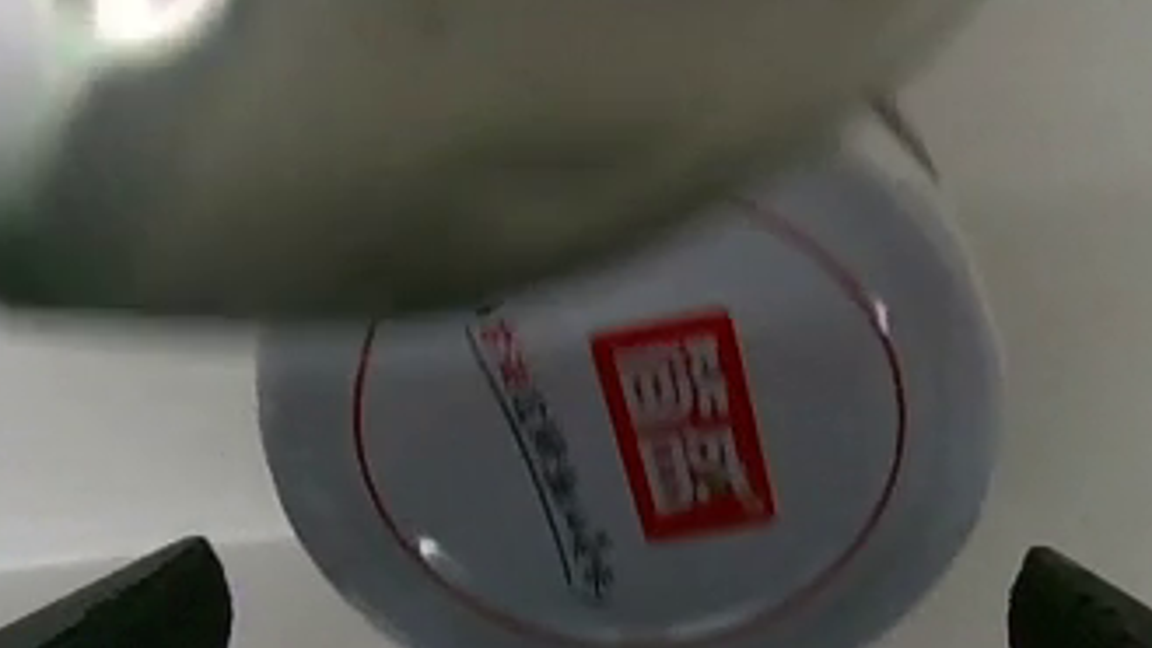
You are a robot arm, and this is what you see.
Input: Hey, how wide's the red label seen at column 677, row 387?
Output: 1 centimetre
